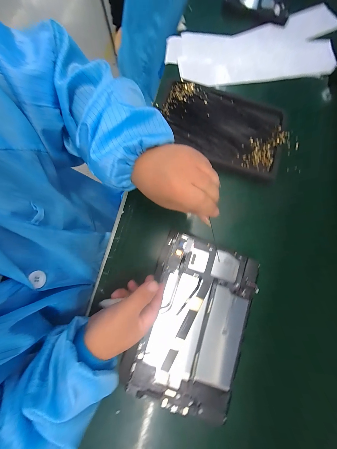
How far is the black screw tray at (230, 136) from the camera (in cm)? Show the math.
Edge pixels: (157, 107), (280, 146)
Actual size ≈ 25.3 cm
Size in the image = √((280 - 157)² + (146 - 107)²) = 129 px
Focal length ≈ 170 px
Distance from the camera = focal length · actual size / size in the image = 170 · 25.3 / 129 = 33.3 cm
